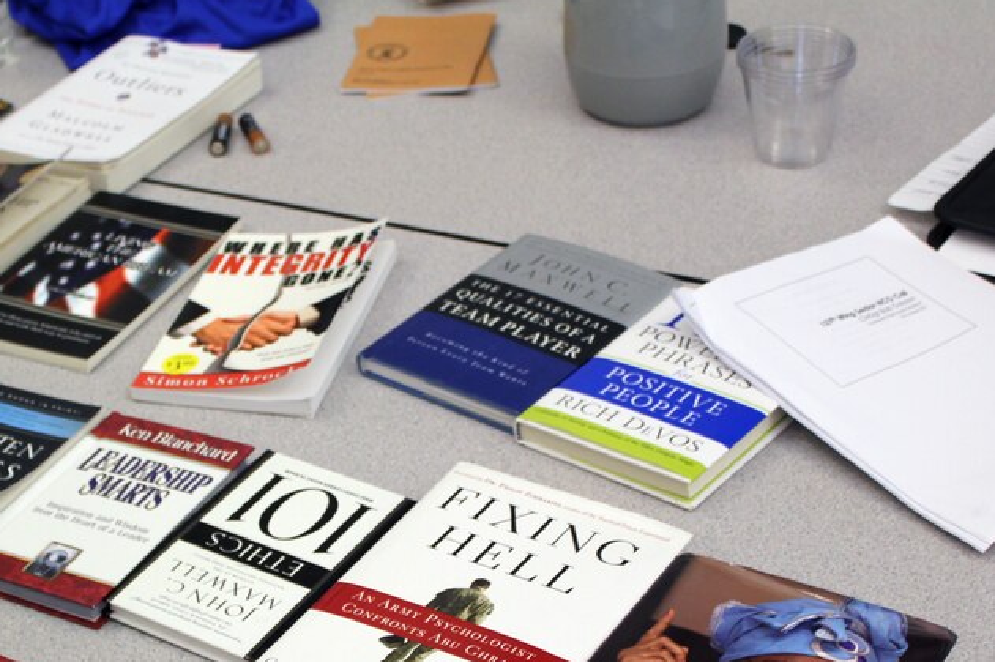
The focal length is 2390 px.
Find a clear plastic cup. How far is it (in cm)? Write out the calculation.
Position in the image: (795, 90)
Edge pixels: (789, 166), (798, 26)
Apparent span = sqrt((798 - 789)**2 + (166 - 26)**2) = 140 px
Physical span ~ 8.6 cm
Depth = focal length * physical span / apparent span = 2390 * 8.6 / 140 = 146.8 cm
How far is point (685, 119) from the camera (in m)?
1.532
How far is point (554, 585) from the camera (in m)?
1.171
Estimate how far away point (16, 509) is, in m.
1.268
